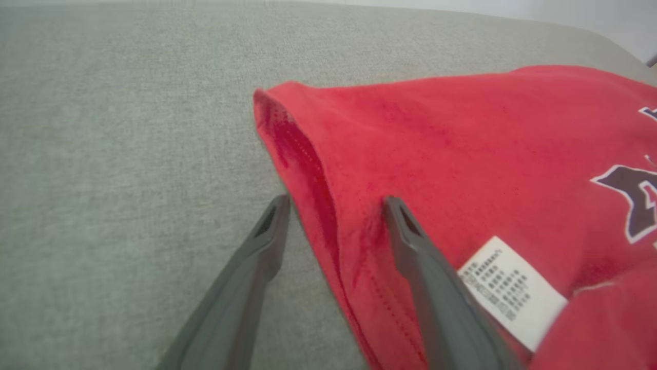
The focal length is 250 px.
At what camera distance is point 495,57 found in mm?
215

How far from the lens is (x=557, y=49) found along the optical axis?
265 mm

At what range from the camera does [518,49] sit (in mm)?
238

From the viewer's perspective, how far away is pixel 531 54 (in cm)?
23.9

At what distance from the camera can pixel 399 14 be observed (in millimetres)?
227

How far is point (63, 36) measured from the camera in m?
0.130

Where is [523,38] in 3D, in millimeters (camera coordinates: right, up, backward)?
(218, 173, -259)

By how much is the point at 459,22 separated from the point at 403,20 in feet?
0.236

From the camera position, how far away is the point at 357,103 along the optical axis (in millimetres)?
132

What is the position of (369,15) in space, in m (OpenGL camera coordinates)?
(0.037, 0.158, -0.211)

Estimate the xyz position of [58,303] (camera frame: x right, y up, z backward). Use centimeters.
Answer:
(-8.1, -3.3, -6.9)

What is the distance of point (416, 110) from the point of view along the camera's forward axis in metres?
0.135

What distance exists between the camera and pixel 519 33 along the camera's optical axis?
266mm
